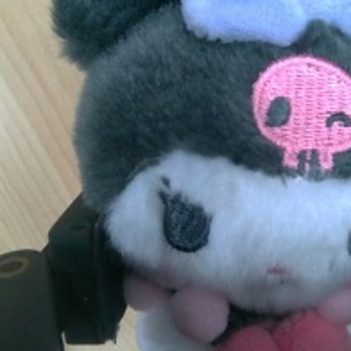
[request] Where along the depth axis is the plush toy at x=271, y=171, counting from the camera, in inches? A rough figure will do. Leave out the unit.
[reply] 2
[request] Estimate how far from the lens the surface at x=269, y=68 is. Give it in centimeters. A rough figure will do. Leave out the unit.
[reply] 5
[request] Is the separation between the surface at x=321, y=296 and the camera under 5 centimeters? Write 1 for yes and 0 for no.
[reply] 0
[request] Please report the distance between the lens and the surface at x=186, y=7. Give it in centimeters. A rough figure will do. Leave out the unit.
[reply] 5
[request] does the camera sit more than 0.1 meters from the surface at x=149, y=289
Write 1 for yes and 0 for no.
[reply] 0
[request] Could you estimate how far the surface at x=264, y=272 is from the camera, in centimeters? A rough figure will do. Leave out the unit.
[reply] 6
